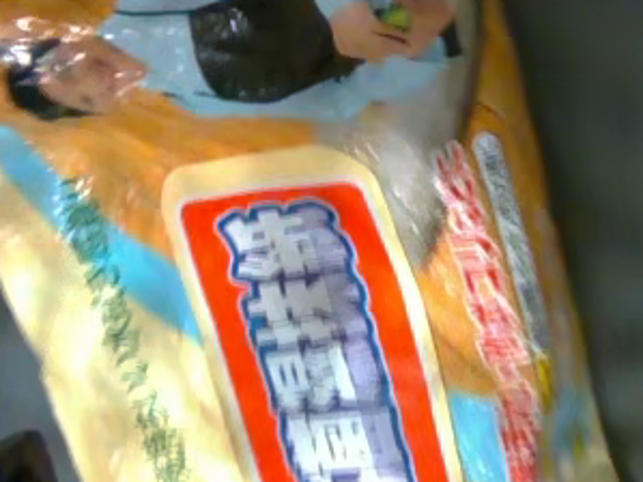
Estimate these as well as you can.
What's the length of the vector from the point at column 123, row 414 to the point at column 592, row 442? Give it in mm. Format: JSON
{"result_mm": 107}
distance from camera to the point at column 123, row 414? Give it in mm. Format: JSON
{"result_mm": 153}
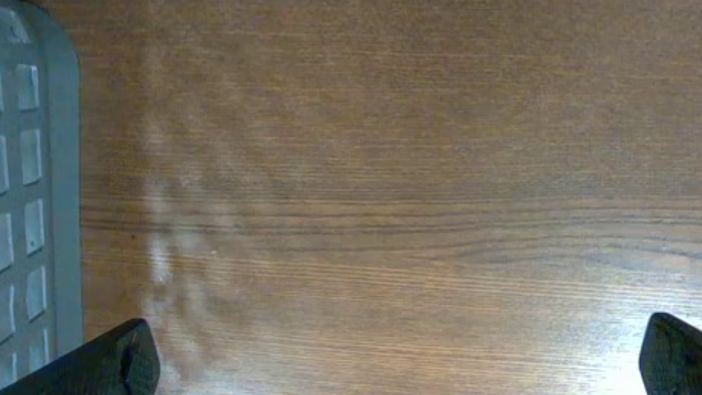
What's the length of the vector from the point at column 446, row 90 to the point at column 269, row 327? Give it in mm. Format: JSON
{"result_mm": 181}
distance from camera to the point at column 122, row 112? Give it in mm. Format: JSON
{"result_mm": 304}
